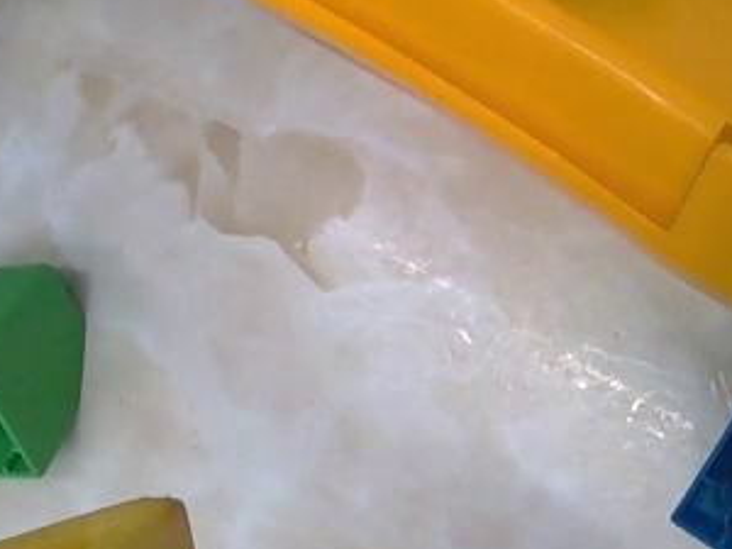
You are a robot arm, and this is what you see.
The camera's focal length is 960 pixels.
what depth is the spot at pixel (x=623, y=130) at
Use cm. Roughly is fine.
It's about 13 cm away.
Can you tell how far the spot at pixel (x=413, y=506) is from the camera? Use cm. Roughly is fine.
Around 18 cm.
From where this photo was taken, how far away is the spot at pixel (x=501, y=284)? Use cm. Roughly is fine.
Depth: 18 cm.
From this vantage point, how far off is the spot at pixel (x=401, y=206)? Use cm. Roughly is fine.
I'd say 19 cm.
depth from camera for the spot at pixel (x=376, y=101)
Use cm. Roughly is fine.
Estimated at 19 cm.
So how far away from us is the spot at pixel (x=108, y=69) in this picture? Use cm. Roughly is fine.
Somewhere near 22 cm.
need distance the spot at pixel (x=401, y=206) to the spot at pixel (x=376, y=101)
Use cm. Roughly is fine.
I get 2 cm.
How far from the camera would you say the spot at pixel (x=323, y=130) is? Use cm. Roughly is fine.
Around 20 cm.
